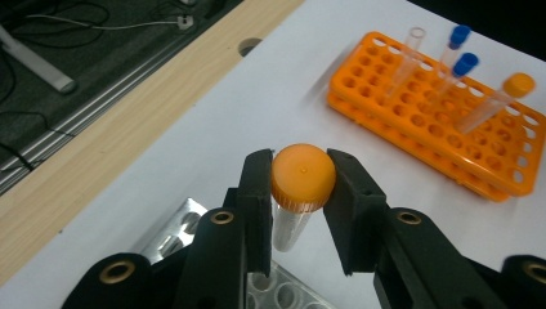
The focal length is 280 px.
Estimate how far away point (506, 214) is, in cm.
32.3
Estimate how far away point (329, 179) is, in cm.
9.0
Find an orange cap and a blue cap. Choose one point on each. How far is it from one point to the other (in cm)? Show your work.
Orange cap: pixel (518, 85), depth ~ 23.9 cm
Blue cap: pixel (466, 61), depth ~ 24.8 cm
Offset in the image plane ~ 4.5 cm
Depth offset = 24.8 - 23.9 = 0.9 cm
Distance = sqrt(offset in the image plane**2 + depth offset**2) = sqrt(4.5**2 + 0.9**2) = 4.6 cm
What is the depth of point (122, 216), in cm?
29.2
